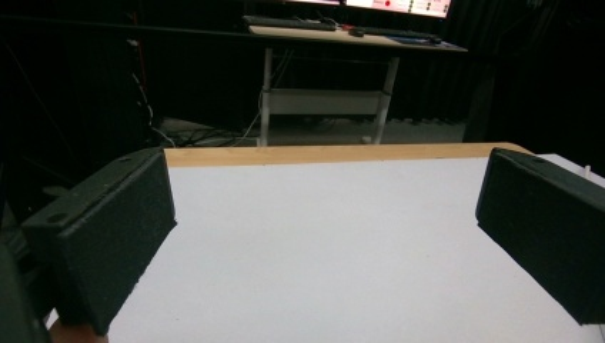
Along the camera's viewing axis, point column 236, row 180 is 41 cm out.
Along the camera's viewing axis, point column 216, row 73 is 190 cm out.
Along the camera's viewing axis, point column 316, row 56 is 225 cm out.
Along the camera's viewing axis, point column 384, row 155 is 58 cm out.
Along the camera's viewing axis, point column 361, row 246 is 33 cm out.
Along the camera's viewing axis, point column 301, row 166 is 47 cm out.
